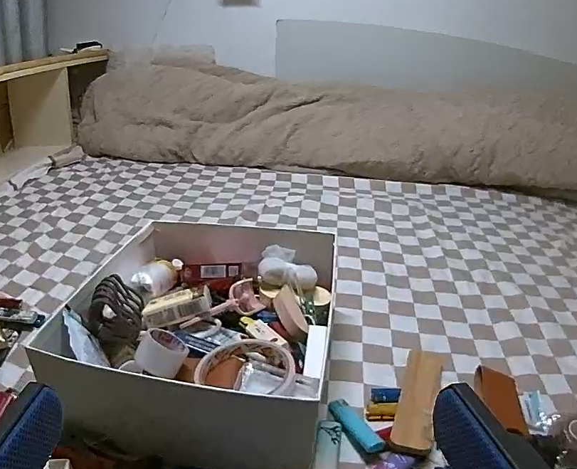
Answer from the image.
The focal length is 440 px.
Is it the white cardboard box at (188,411) or the surface at (335,121) that's closer to the camera?
a. the white cardboard box at (188,411)
b. the surface at (335,121)
Answer:
a.
is the surface at (169,267) more distant from the lens than the surface at (247,43)
a. Yes
b. No
Answer:
b.
Would the surface at (454,206) be more than 230 cm from the camera in this shot?
a. Yes
b. No
Answer:
b.
I need to know: is the surface at (31,29) over 200 cm from the camera?
a. No
b. Yes
Answer:
a.
The surface at (136,56) is how far from the camera?
a. 272.7 cm
b. 127.4 cm
c. 59.5 cm
Answer:
b.
